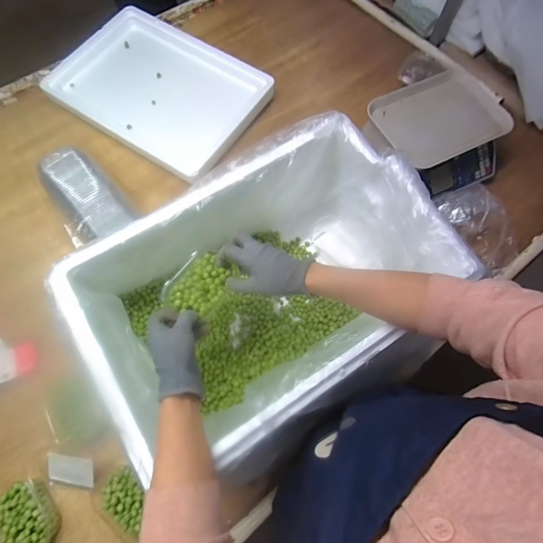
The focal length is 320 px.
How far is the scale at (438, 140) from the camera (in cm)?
75.5
